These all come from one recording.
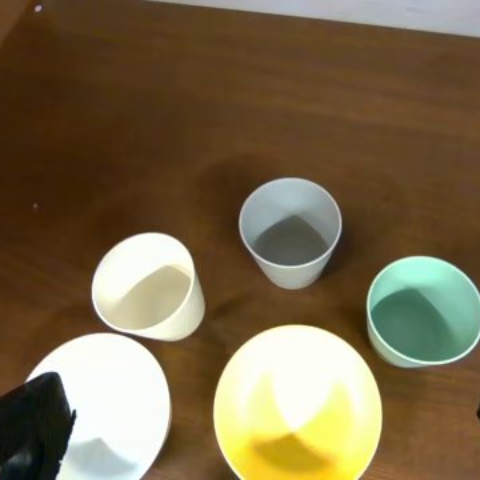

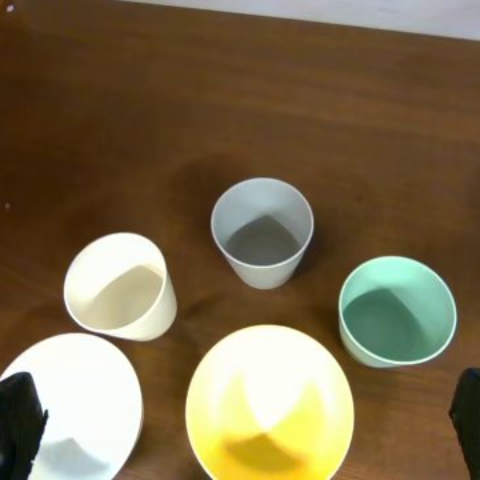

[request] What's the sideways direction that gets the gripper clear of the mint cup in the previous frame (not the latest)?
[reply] left
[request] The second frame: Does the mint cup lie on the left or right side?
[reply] right
